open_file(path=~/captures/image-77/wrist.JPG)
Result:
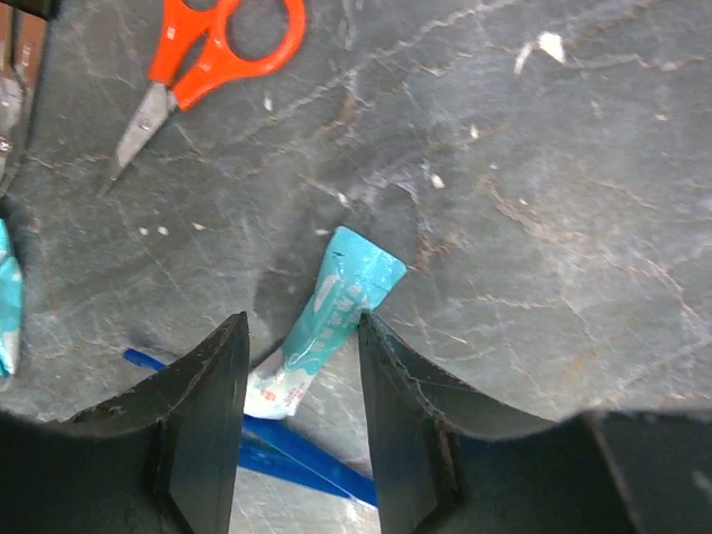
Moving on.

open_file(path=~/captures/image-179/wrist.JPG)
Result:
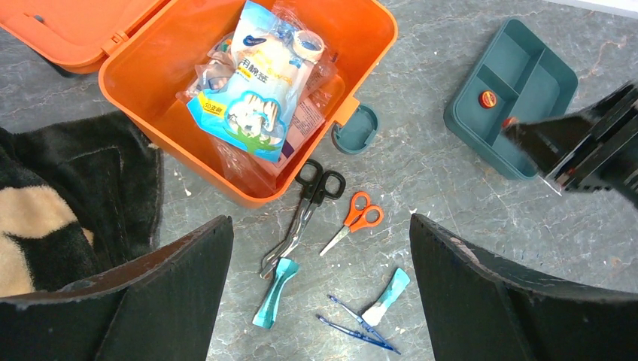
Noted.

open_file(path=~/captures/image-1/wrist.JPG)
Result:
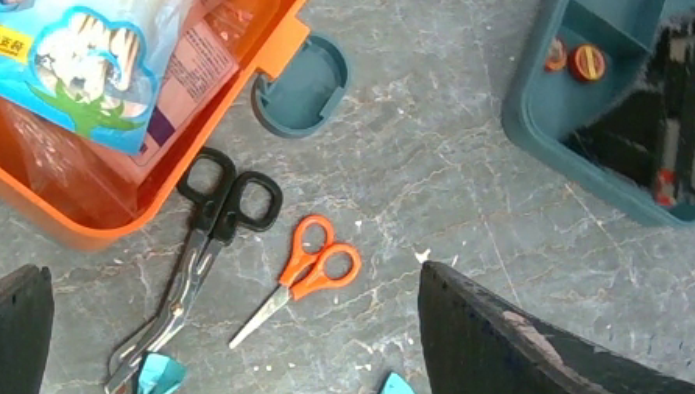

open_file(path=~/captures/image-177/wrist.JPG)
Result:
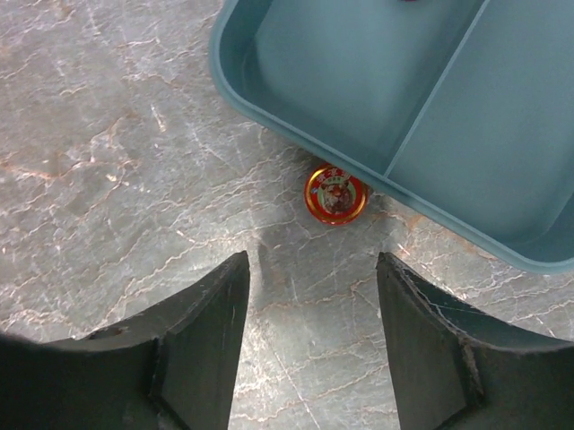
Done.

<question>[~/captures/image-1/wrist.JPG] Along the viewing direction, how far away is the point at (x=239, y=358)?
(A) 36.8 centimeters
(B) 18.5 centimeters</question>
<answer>(A)</answer>
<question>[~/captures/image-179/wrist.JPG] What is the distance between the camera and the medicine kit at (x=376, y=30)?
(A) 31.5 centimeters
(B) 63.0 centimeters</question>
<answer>(A)</answer>
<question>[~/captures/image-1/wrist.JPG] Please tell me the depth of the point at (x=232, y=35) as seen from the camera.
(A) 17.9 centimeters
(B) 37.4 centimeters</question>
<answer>(B)</answer>
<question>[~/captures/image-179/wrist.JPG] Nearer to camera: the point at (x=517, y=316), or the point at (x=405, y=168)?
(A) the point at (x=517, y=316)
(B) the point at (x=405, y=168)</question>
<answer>(A)</answer>
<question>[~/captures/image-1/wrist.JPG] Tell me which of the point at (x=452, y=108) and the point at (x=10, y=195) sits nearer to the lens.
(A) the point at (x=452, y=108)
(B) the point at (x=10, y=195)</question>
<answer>(B)</answer>
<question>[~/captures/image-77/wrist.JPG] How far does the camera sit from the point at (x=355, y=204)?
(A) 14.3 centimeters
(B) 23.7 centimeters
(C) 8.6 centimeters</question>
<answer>(A)</answer>
